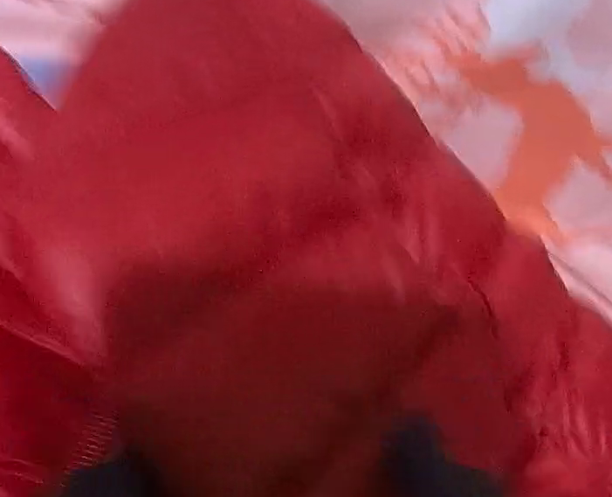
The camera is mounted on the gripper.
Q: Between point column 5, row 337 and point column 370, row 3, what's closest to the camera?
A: It's point column 5, row 337.
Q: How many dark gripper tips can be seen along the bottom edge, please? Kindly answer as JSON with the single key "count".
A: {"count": 2}
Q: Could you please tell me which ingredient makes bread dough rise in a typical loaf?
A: Yeast
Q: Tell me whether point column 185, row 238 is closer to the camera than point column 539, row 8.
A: Yes.
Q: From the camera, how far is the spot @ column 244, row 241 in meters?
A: Roughly 0.125 metres from the viewpoint.
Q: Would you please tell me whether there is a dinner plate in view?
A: No, there isn't.
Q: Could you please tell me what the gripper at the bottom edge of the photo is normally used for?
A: Grasping and holding objects
